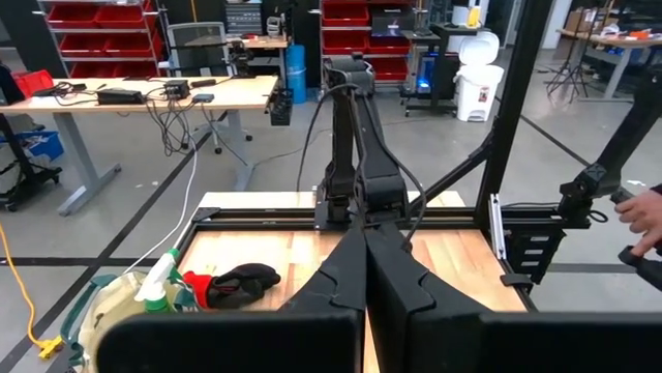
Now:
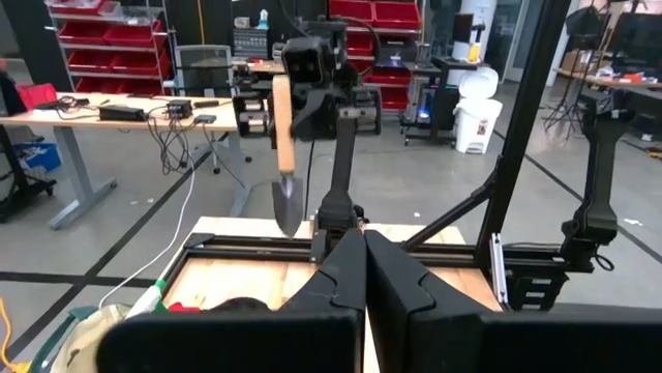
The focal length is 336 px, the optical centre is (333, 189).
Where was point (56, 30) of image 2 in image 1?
[44, 14]
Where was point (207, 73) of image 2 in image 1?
[202, 51]
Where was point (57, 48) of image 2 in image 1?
[47, 33]
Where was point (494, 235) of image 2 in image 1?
[493, 196]
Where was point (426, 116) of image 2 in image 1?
[426, 86]
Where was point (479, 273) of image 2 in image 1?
[479, 233]
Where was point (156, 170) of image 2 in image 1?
[159, 152]
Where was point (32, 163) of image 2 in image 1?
[36, 151]
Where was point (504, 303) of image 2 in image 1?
[502, 260]
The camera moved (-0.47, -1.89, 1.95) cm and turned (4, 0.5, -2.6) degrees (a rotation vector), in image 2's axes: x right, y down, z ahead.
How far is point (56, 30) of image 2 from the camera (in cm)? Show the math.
Match in image 1: (44, 14)
Lens distortion: small
Without the rotation = (44, 14) rotated by (-4, -0.5, 2.6) degrees = (56, 29)
Shift in y = 29 - 30 = -1 px, too small to triangulate
Depth ~ 421.1 cm
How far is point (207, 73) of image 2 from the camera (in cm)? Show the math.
Match in image 1: (202, 51)
Lens distortion: small
Without the rotation = (202, 51) rotated by (-4, -0.5, 2.6) degrees = (208, 72)
Shift in x = 208 - 207 = 1 px, too small to triangulate
Depth ~ 302.5 cm
